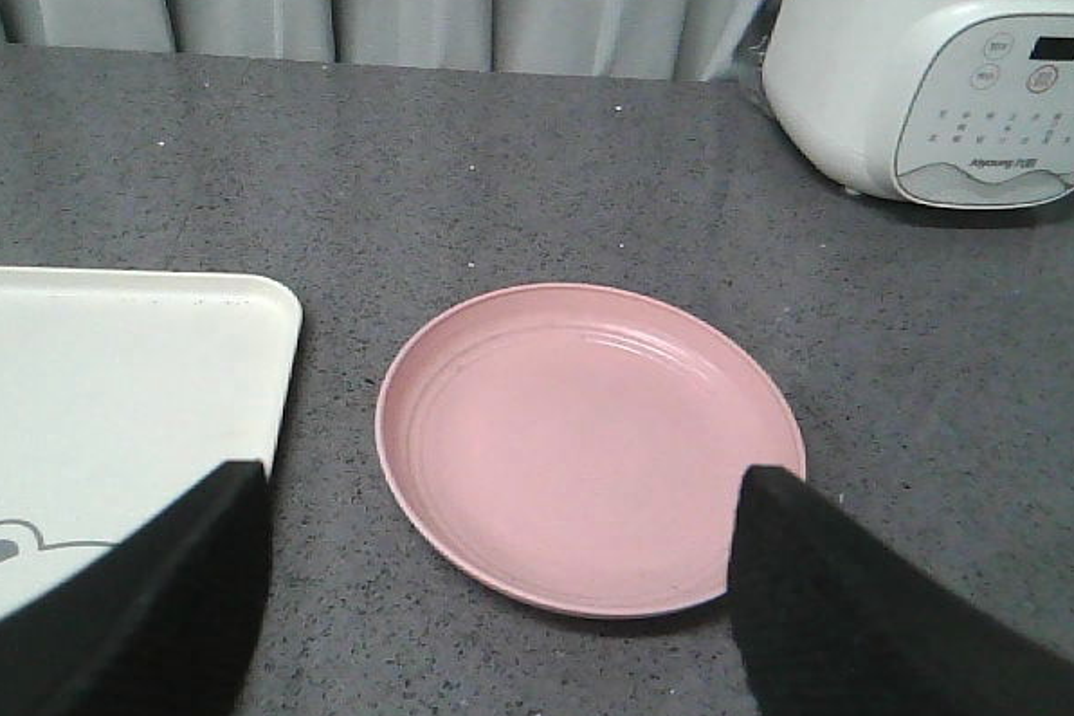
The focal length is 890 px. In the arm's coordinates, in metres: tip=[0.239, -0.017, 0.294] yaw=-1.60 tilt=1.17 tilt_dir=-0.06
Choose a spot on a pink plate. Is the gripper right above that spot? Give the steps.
Pink plate: pixel (590, 444)
Spot straight below the gripper: below the picture
Gap right in the picture ≈ 0.062 m
Gap up in the picture ≈ 0.196 m
Picture right, in the arm's axes = (cos(yaw), sin(yaw)) = (cos(-1.60), sin(-1.60)) = (-0.029, -1.000)
Picture up, in the arm's axes = (-sin(yaw), cos(yaw)) = (1.000, -0.029)
Move = gap right × picture right + gap up × picture up = 0.062 × (-0.029, -1.000) + 0.196 × (1.000, -0.029) = (0.194, -0.068) m
New position = tip + move = (0.239, -0.017) + (0.194, -0.068) = (0.433, -0.085) m
Distance to move = √(0.194² + (-0.068)²) = 0.206 m
Lined up (within 0.02 m)? 0.206 ≥ 0.02, so no
